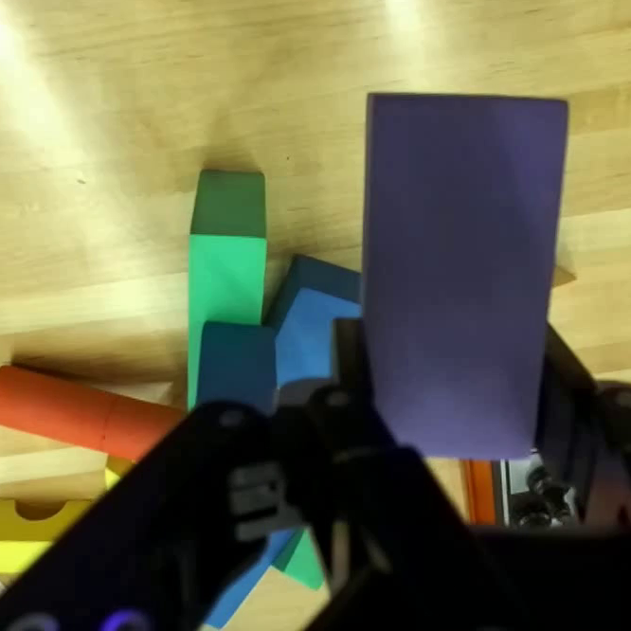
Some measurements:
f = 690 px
[request] What's the minimum gripper opening that fits around the purple square block at (463, 234)?
[reply] 3.7 cm
[request] Compute the real length of the purple square block at (463, 234).
[reply] 7.4 cm
